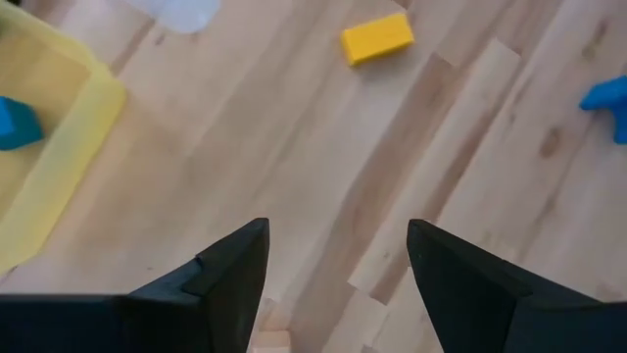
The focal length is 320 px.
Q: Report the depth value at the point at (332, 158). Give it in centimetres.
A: 28.8cm
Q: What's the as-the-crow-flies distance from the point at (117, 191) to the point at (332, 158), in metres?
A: 0.186m
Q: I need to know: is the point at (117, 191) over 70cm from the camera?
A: no
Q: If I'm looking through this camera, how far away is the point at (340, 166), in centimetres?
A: 28.8cm
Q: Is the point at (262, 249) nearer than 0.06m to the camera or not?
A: no
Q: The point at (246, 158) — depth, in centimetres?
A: 27.9cm
